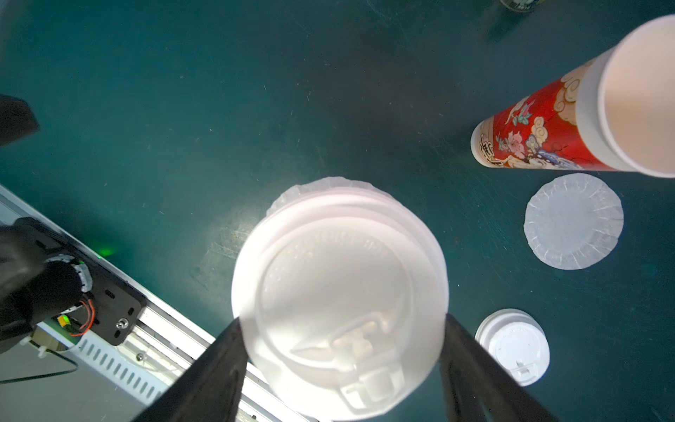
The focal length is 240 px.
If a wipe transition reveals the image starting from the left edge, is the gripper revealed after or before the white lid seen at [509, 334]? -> before
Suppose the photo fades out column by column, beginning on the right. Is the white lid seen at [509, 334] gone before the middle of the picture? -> yes
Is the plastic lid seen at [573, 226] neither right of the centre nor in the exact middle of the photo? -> no
